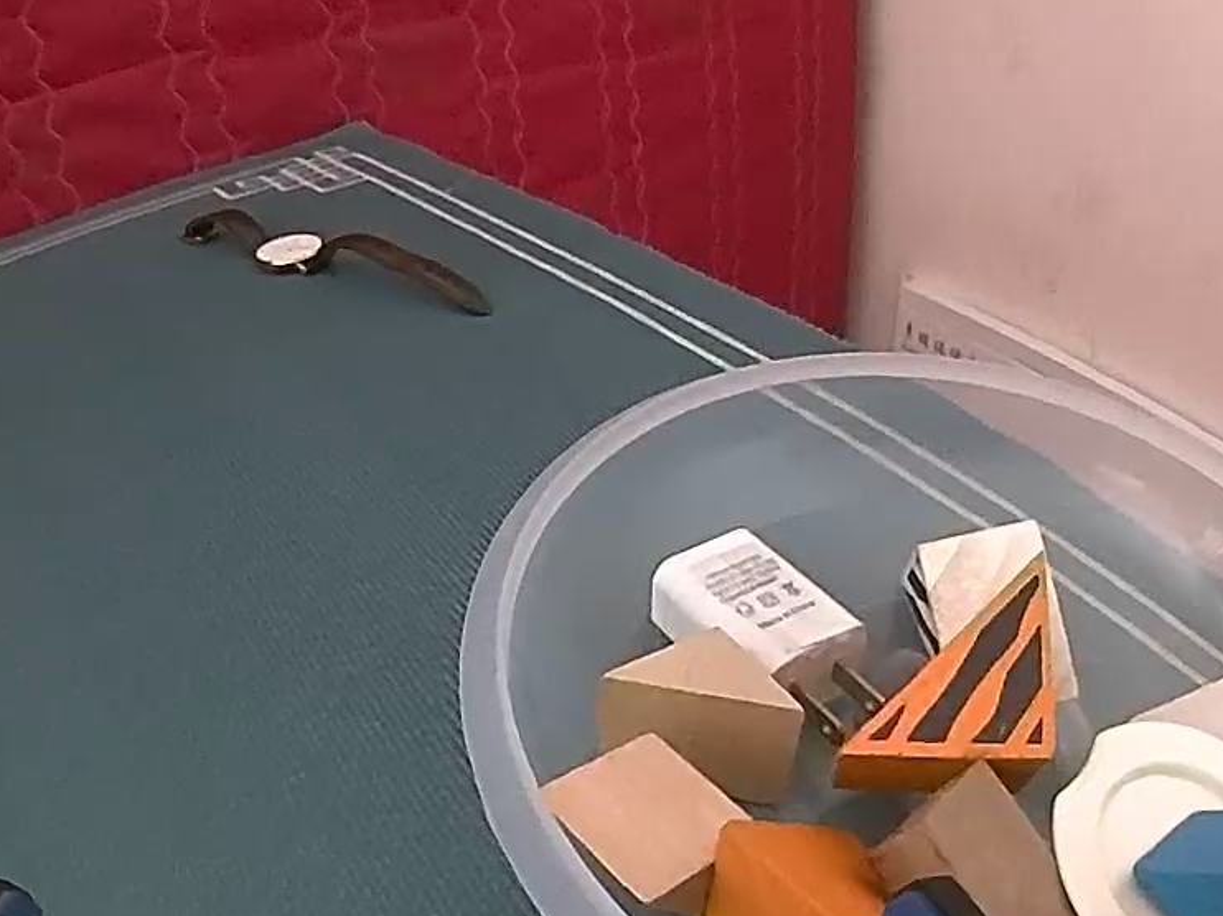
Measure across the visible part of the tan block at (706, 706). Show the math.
Real size ≈ 3.9 cm
Edges: (610, 671), (797, 739)
Apparent size = √((797 - 610)² + (739 - 671)²) = 199 px
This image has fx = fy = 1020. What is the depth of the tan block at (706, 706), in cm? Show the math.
Distance from the camera = focal length · real size / apparent size = 1020 · 3.9 / 199 = 20.0 cm
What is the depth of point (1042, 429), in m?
0.26
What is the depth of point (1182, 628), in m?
0.23
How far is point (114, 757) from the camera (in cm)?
22.6
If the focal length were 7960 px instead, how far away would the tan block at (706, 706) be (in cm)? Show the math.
Distance from the camera = focal length · real size / apparent size = 7960 · 3.9 / 199 = 156.0 cm
